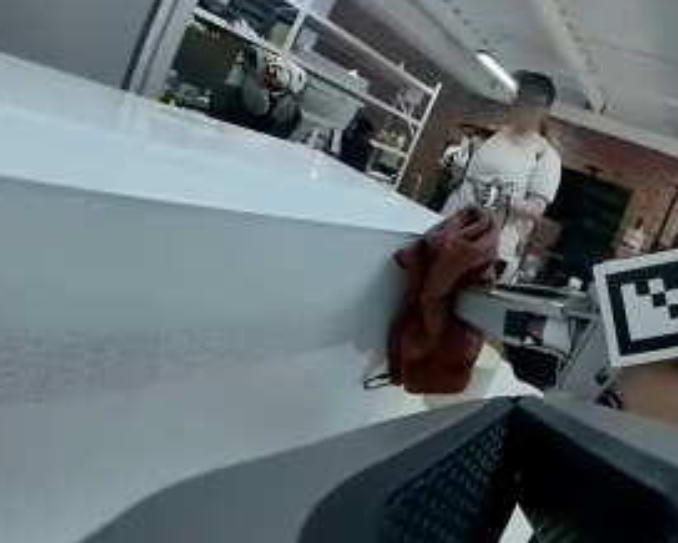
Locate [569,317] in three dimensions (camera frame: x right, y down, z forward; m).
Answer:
(0.144, 0.034, 0.211)

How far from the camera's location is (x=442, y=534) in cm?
8.0

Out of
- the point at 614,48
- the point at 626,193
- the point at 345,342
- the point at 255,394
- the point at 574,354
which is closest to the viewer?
the point at 574,354

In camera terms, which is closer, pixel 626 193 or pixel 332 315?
pixel 332 315

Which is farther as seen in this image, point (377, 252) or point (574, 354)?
point (377, 252)

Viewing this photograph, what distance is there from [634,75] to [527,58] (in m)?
1.25

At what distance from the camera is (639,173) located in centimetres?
309.3

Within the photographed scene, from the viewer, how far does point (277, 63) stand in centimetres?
179.4

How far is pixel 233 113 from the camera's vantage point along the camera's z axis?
192.1 centimetres

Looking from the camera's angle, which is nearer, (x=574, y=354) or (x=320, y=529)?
(x=320, y=529)

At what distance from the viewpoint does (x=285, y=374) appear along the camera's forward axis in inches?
10.28

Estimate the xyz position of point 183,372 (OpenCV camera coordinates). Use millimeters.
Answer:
(-83, 52, 209)

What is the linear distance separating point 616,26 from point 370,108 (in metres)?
2.73

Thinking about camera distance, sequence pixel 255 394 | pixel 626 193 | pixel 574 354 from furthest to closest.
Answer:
pixel 626 193 → pixel 255 394 → pixel 574 354

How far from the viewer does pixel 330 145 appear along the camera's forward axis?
3505 millimetres

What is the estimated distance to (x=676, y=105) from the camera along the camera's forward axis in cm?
259.1

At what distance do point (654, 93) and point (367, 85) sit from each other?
10.865 ft

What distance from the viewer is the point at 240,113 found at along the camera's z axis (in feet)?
6.31

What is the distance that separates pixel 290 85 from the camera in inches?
73.70

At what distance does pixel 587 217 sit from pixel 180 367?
4145mm

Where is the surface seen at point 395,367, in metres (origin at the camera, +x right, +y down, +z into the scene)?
(0.045, 0.083, 0.329)

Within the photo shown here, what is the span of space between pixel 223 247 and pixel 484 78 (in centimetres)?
465.3

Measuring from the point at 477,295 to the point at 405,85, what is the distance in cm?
419.0
